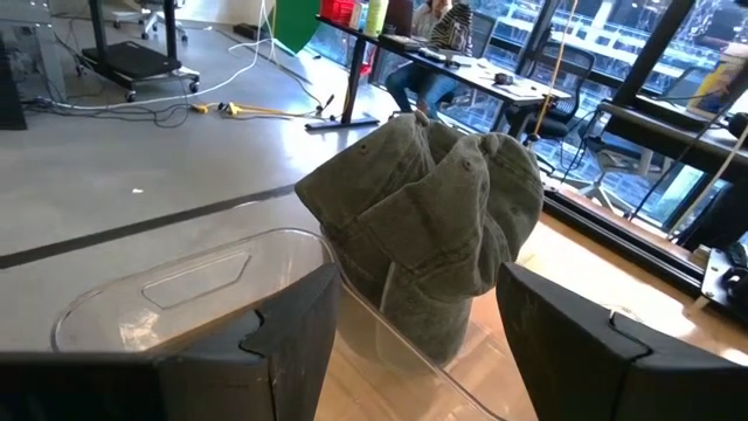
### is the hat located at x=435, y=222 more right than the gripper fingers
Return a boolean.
true

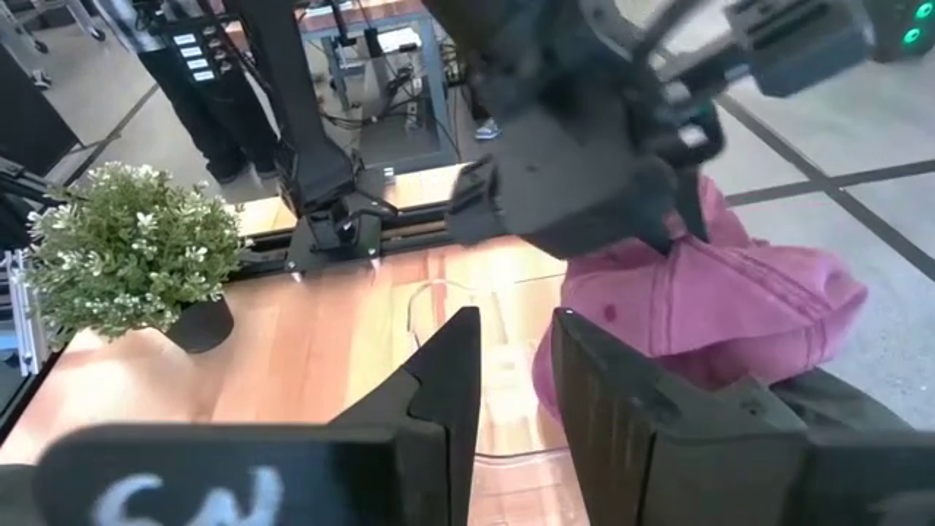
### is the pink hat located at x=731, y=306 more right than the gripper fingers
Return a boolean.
true

